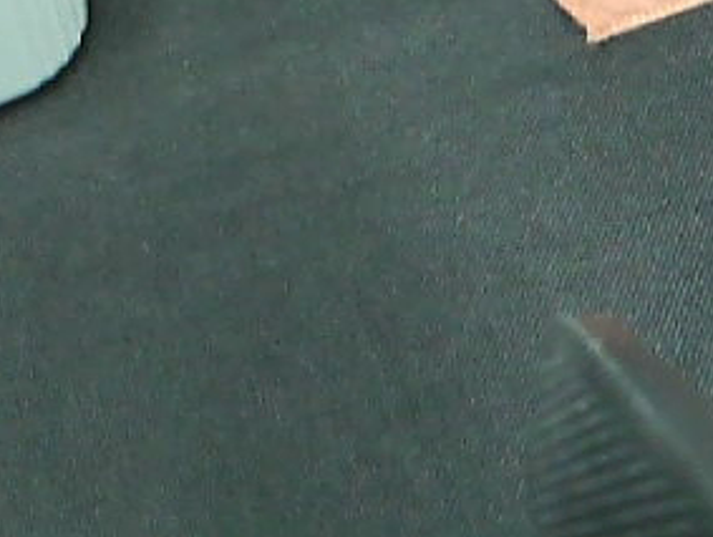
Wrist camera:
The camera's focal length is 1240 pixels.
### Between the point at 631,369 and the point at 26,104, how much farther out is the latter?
35.1 cm, approximately.

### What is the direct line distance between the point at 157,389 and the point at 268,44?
My estimate is 14.6 cm.

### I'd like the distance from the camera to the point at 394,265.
Around 41.7 cm.

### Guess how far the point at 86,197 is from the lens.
I'd say 43.7 cm.

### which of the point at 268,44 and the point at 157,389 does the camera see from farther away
I'd go with the point at 268,44.

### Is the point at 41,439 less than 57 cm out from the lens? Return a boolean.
true

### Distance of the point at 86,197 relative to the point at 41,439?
My estimate is 9.0 cm.

